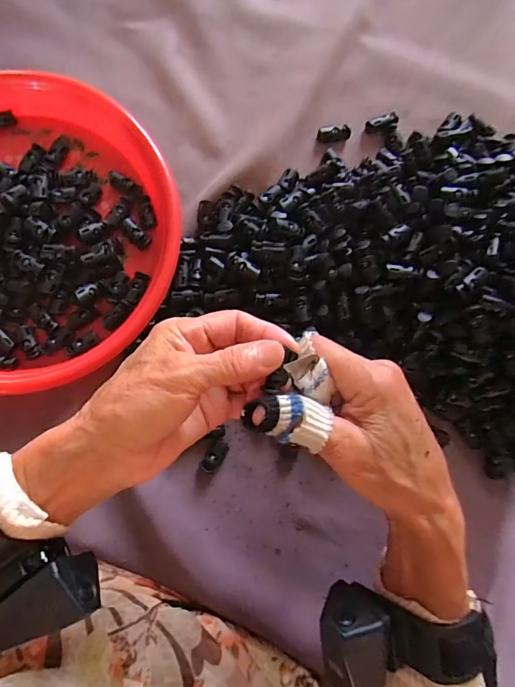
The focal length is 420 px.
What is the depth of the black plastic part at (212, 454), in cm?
33.7
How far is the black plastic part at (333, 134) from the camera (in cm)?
36.8
